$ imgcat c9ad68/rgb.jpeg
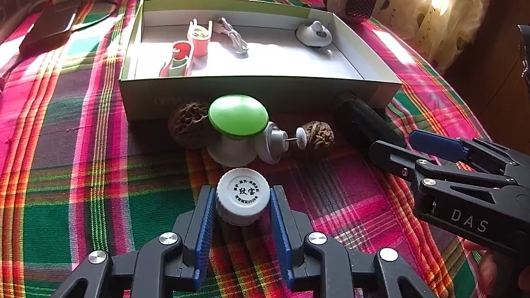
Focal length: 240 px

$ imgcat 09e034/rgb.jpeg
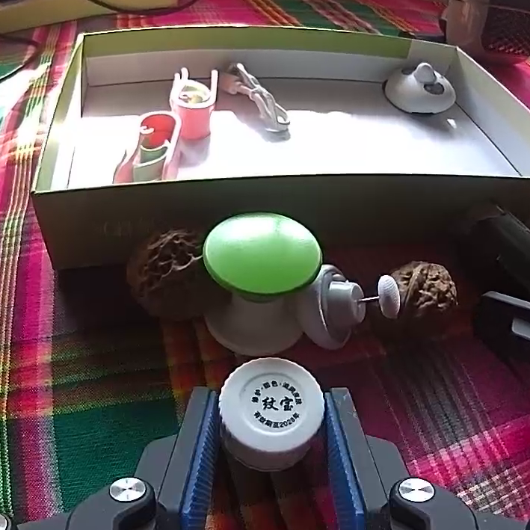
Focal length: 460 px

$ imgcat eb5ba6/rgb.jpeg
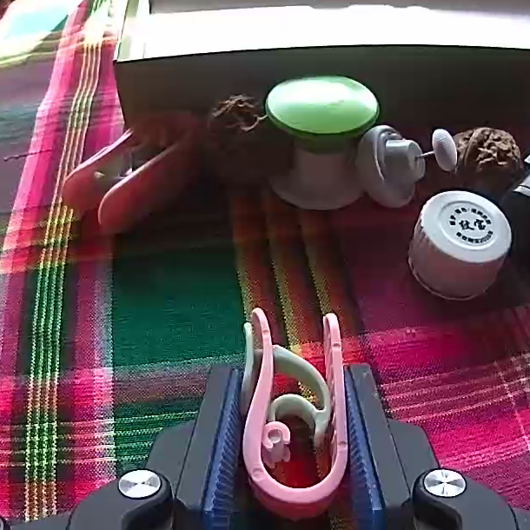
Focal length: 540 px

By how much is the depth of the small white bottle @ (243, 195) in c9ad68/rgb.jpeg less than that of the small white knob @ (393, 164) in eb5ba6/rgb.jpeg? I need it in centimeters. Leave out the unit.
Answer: 4.4
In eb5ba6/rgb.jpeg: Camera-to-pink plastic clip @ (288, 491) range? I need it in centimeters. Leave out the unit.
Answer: 9.8
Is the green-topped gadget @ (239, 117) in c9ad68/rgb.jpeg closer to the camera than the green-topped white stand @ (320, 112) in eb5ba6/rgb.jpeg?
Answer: yes
